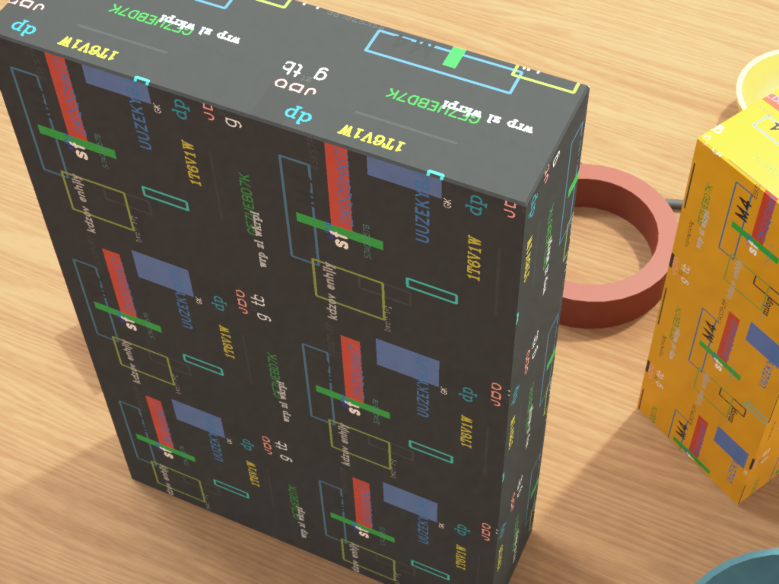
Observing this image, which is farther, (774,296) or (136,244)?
(774,296)

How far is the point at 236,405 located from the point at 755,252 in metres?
0.222

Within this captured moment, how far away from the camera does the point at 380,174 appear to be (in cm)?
41.0

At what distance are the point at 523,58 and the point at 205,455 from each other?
369 millimetres

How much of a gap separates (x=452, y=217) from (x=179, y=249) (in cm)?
12.6

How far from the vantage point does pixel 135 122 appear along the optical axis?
44.5 cm

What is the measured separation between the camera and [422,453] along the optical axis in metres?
0.528

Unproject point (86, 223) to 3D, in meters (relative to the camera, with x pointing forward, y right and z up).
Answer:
(0.507, -0.114, 0.026)

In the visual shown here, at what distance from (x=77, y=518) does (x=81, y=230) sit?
20.4 cm

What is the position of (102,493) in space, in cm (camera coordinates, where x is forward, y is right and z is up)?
(67.0, -14.2, -10.0)

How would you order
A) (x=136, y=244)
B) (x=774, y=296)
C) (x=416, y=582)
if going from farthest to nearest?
1. (x=416, y=582)
2. (x=774, y=296)
3. (x=136, y=244)

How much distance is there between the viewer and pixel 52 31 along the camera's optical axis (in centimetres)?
44.3

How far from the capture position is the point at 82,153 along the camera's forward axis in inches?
18.63

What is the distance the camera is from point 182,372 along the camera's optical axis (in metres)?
0.565

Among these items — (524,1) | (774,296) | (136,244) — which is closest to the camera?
(136,244)

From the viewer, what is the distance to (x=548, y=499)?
0.663 m

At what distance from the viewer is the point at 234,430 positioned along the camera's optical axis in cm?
58.4

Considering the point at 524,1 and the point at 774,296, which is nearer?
the point at 774,296

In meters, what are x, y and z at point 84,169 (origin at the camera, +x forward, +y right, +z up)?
(0.480, -0.108, 0.043)

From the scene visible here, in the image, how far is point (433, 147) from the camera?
40.7 cm

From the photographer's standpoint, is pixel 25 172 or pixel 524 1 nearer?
pixel 25 172

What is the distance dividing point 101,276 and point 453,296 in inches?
6.40

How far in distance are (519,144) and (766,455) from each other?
291 millimetres
